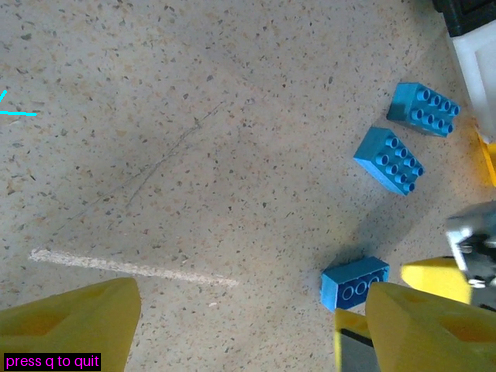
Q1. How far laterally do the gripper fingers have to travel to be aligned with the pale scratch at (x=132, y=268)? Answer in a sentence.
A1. I need to move sideways to line up with the pale scratch at (x=132, y=268), and the move is 7.6 cm left.

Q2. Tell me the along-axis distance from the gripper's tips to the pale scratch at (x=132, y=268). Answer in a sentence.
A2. The approach-axis offset between the TCP and the pale scratch at (x=132, y=268) is 7.8 cm.

